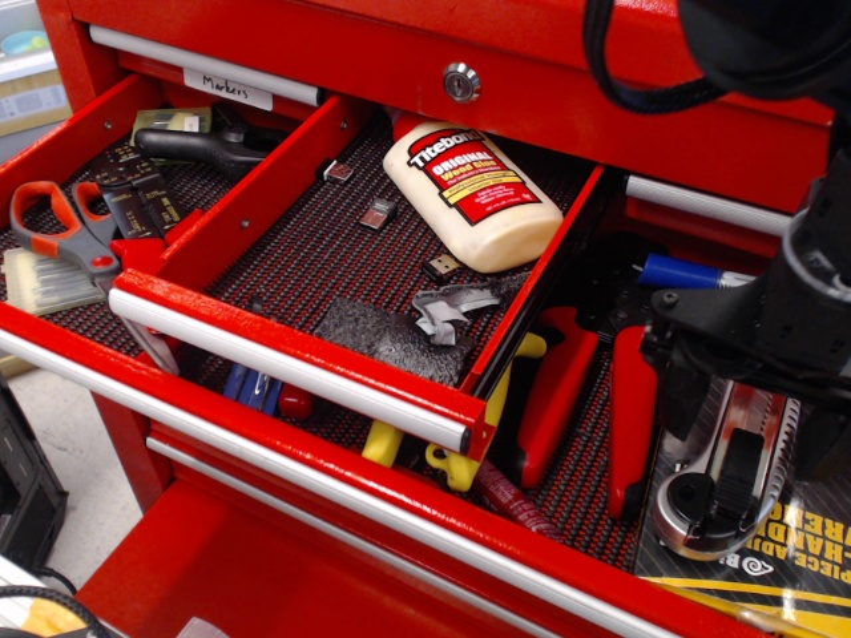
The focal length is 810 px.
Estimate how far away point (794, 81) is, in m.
0.143
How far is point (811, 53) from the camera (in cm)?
13.8
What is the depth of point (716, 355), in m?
0.295
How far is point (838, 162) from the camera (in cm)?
22.3
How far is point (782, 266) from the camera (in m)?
0.275
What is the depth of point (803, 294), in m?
0.245
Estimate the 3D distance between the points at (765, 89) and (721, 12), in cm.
2.5
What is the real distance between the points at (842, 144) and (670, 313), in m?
0.080
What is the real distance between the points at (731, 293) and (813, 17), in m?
0.165
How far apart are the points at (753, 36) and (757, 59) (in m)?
0.009
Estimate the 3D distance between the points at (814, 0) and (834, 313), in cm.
13.7
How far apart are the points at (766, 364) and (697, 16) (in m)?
0.172
